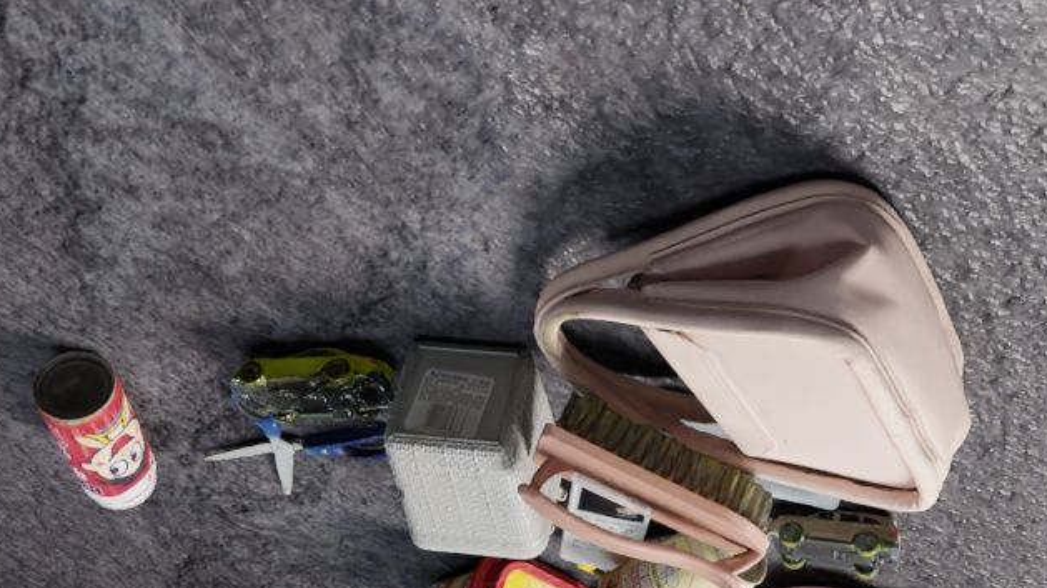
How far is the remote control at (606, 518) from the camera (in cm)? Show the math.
Edge pixels: (591, 484), (591, 573)
True size parallel to the image plane ≈ 6.2 cm
Size in pixels = 573 - 484 = 89 px
Focal length ≈ 1530 px
Depth = focal length * true size / size in pixels = 1530 * 6.2 / 89 = 106.6 cm
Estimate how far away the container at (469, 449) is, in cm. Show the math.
Edge pixels: (471, 343), (473, 556)
True size parallel to the image plane ≈ 13.0 cm
Size in pixels = sqrt((473 - 471)^2 + (556 - 343)^2) = 213 px
Depth = focal length * true size / size in pixels = 1530 * 13.0 / 213 = 93.4 cm
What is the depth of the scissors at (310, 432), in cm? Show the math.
Edge pixels: (207, 455), (383, 435)
True size parallel to the image plane ≈ 12.1 cm
Size in pixels = sqrt((383 - 207)^2 + (455 - 435)^2) = 177 px
Depth = focal length * true size / size in pixels = 1530 * 12.1 / 177 = 104.6 cm
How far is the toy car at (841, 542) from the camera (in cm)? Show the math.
Edge pixels: (768, 532), (900, 549)
True size parallel to the image plane ≈ 8.9 cm
Size in pixels = sqrt((900 - 768)^2 + (549 - 532)^2) = 133 px
Depth = focal length * true size / size in pixels = 1530 * 8.9 / 133 = 102.4 cm
